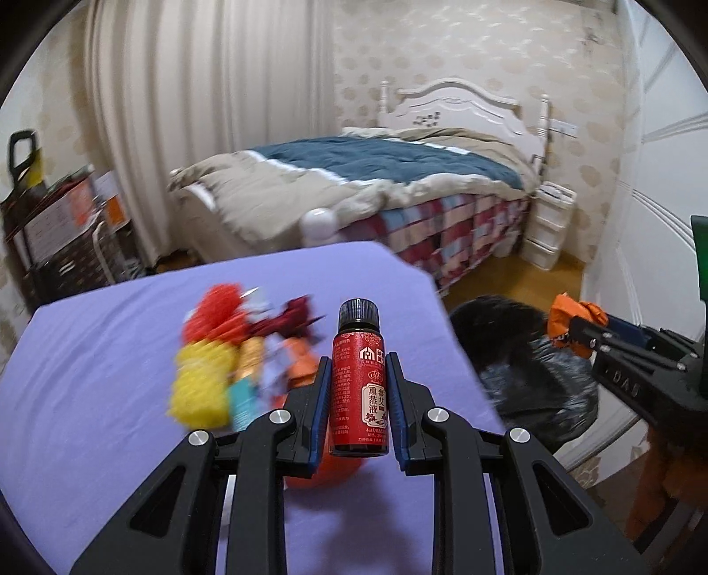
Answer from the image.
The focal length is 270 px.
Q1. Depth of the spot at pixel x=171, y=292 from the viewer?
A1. I'd estimate 12.8 inches.

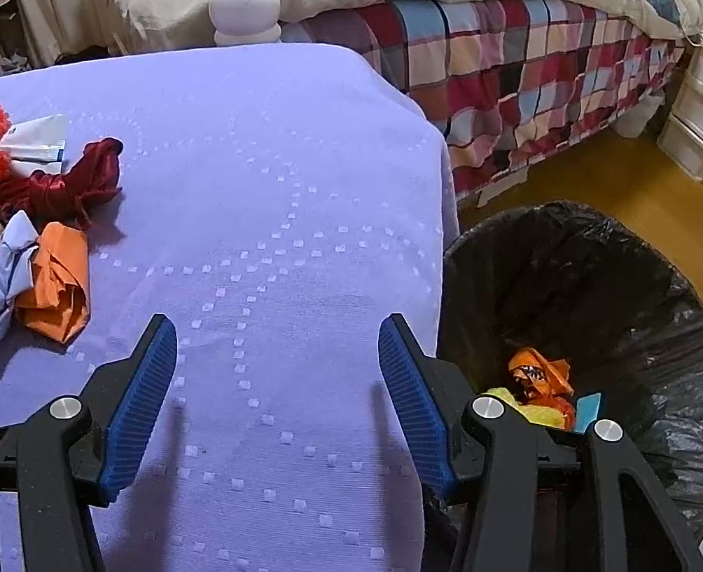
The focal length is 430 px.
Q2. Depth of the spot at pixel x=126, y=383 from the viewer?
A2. I'd estimate 3.2 inches.

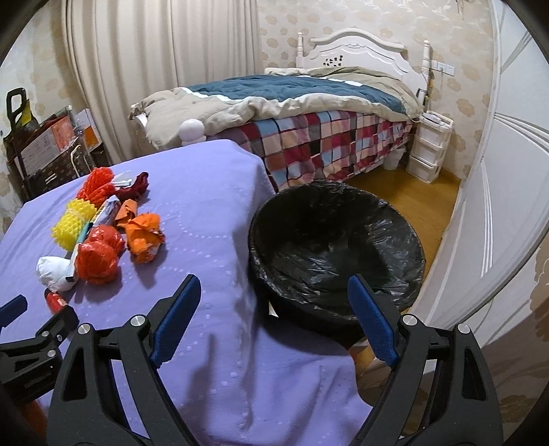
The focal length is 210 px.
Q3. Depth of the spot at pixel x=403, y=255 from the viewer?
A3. I'd estimate 11.2 inches.

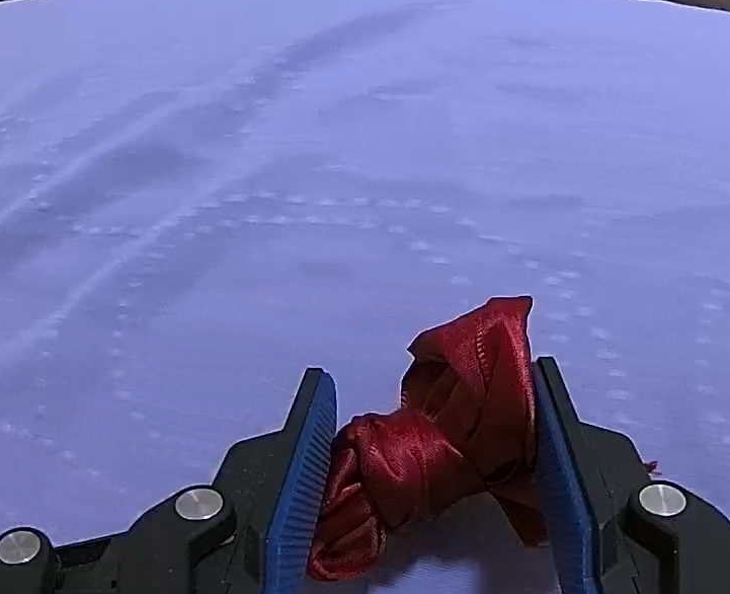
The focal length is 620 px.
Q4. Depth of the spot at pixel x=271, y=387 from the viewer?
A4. I'd estimate 6.2 inches.

